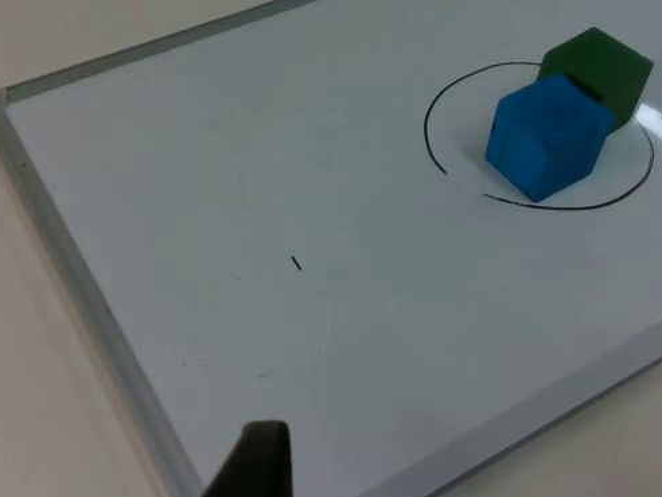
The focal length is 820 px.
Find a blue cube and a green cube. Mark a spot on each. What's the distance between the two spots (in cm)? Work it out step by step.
Blue cube: at (549, 132), depth ~ 48.0 cm
Green cube: at (608, 69), depth ~ 51.4 cm
Difference across the image ~ 6.4 cm
Depth difference = 51.4 - 48.0 = 3.4 cm
Distance = sqrt(difference across the image**2 + depth difference**2) = sqrt(6.4**2 + 3.4**2) = 7.2 cm
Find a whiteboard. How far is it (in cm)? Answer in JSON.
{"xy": [271, 256], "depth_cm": 48.5}
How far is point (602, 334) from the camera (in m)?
0.452
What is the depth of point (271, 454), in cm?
10.5
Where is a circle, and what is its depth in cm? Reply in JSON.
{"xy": [459, 116], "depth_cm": 56.5}
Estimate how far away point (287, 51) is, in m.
0.612
